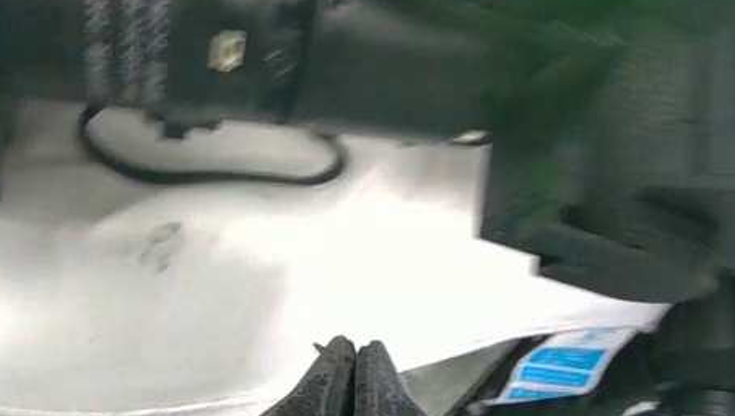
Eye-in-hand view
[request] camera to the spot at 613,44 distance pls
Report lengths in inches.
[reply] The spot at 613,44 sits about 5.3 inches away.
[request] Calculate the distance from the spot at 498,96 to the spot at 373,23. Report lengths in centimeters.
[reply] It's about 3.3 centimeters.
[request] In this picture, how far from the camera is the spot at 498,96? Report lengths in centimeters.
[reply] About 15.2 centimeters.
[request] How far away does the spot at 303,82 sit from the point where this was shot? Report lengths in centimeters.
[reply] Around 14.0 centimeters.
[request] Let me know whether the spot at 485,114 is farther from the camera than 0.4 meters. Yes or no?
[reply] no
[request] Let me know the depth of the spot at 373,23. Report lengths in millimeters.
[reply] The camera is 136 millimeters from the spot at 373,23.
